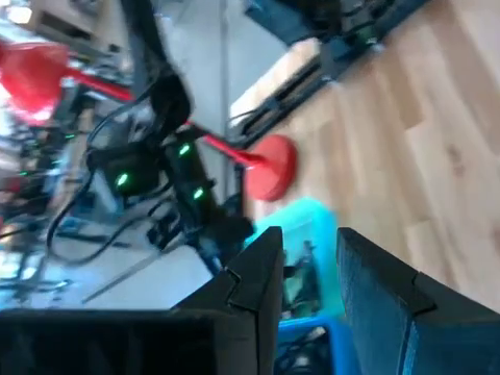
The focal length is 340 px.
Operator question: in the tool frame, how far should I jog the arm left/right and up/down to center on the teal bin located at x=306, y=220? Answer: 3.1 centimeters to the right, then 17.9 centimeters down
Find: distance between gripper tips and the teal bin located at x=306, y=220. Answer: roughly 44.5 centimeters
